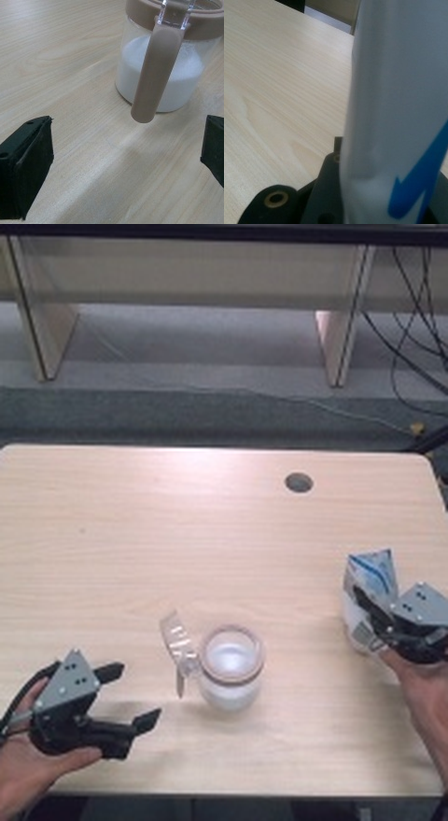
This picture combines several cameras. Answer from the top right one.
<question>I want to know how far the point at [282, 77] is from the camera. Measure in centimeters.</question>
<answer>28.1 cm.</answer>
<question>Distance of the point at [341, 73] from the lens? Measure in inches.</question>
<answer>Looks like 12.8 in.</answer>
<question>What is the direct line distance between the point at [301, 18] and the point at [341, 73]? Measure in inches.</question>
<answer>Around 10.6 in.</answer>
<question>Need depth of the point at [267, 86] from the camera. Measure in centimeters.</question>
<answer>Around 26.0 cm.</answer>
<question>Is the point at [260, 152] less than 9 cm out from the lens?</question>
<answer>no</answer>
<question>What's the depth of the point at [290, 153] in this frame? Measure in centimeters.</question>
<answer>Its depth is about 18.5 cm.</answer>
